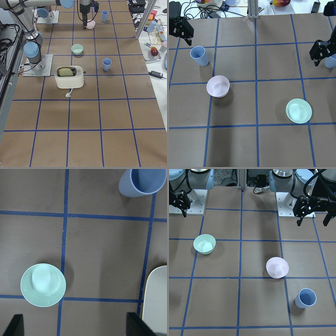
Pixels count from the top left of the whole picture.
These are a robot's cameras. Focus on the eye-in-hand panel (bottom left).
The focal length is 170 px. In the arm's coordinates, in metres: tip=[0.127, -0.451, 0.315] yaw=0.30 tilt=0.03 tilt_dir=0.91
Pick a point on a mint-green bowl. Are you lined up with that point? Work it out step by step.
Mint-green bowl: pixel (43, 285)
Spot straight below the gripper: (63, 265)
Error right in the image ~ -0.060 m
Error up in the image ~ -0.057 m
Image right, in the arm's axes = (cos(yaw), sin(yaw)) = (cos(0.30), sin(0.30)) = (0.955, 0.296)
Image up, in the arm's axes = (-sin(yaw), cos(yaw)) = (-0.296, 0.955)
Move = error right * image right + error up * image up = -0.060 * (0.955, 0.296) + (-0.057) * (-0.296, 0.955) = (-0.040, -0.072) m
Target = tip + move = (0.127, -0.451) + (-0.040, -0.072) = (0.087, -0.523) m
Distance to move = sqrt((-0.040)**2 + (-0.072)**2) = 0.082 m
Lined up (within 0.02 m)? 0.082 >= 0.02, so no
